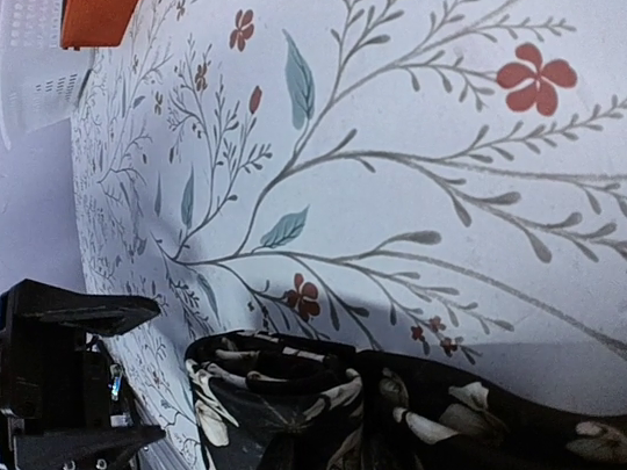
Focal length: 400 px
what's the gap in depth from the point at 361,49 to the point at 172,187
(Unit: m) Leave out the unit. 0.106
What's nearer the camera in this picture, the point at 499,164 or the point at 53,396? point at 499,164
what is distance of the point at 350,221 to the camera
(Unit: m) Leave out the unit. 0.101
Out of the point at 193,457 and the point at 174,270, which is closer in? point at 174,270
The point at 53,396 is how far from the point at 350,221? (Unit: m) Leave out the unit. 0.195
